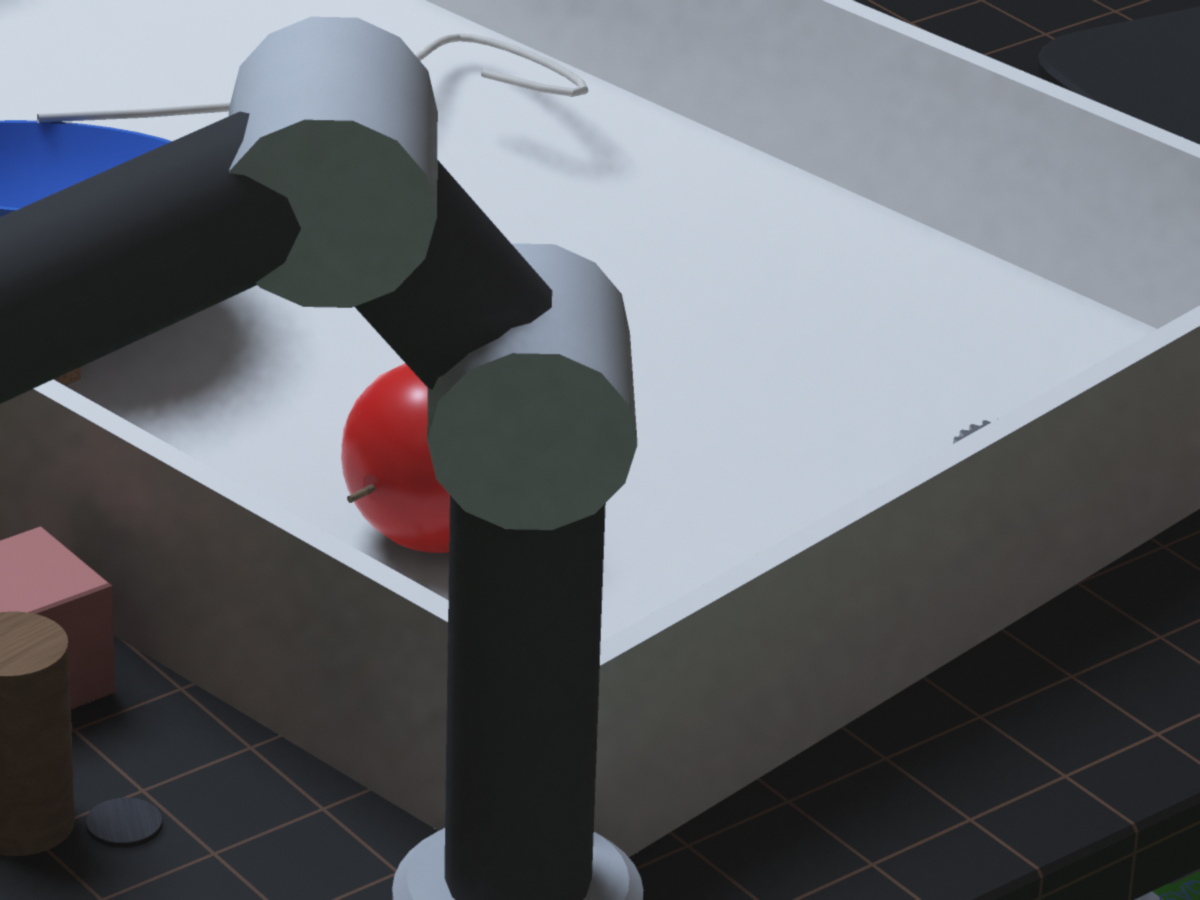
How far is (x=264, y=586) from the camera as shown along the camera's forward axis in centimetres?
130.5

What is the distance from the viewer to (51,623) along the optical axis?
1.263 m

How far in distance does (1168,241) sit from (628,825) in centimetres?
37.2

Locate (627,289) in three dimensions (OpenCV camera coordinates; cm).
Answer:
(1.0, -5.8, 156.7)

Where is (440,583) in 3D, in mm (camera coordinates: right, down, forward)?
(-51, 43, 1398)

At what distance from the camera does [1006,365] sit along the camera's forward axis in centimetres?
152.9

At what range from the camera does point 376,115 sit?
1066 mm

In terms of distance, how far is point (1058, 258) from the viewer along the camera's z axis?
5.167 feet

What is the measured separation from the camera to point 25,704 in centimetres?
124.6

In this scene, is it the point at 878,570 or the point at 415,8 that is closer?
the point at 878,570

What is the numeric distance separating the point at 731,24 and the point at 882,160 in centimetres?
8.2

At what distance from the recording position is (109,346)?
3.475ft

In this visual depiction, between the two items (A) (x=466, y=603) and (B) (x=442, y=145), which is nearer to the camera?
(A) (x=466, y=603)

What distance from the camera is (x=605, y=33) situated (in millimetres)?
1700

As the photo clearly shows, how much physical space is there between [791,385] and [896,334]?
5.4 centimetres

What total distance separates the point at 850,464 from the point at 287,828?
0.898 ft
